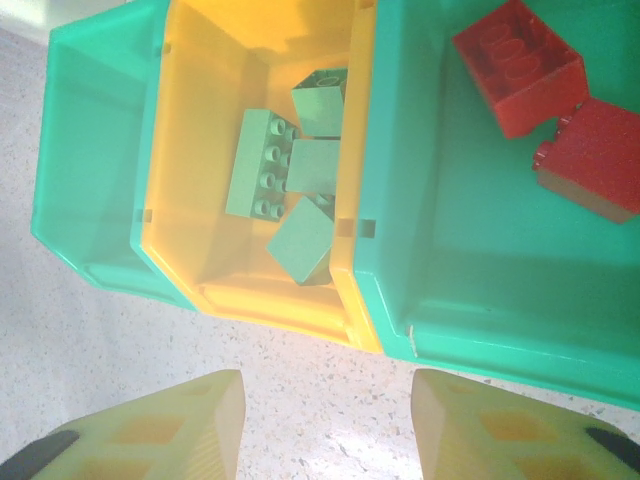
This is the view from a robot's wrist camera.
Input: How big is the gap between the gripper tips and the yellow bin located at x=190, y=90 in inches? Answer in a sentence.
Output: It's 7.2 inches.
